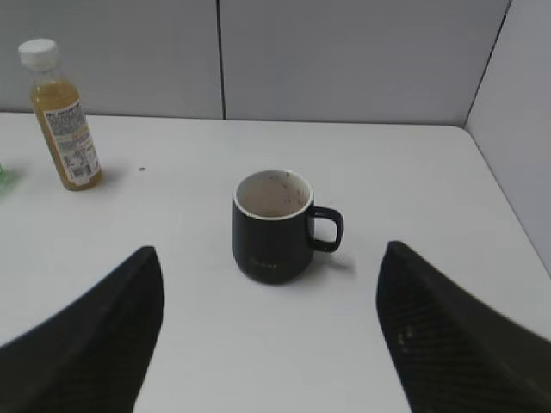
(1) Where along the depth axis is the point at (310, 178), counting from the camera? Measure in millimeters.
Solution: 577
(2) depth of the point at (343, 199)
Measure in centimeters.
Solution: 54.5
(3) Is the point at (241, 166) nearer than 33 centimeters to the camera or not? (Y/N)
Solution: N
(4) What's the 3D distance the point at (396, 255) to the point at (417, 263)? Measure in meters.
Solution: 0.007
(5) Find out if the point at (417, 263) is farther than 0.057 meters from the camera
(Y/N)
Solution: Y
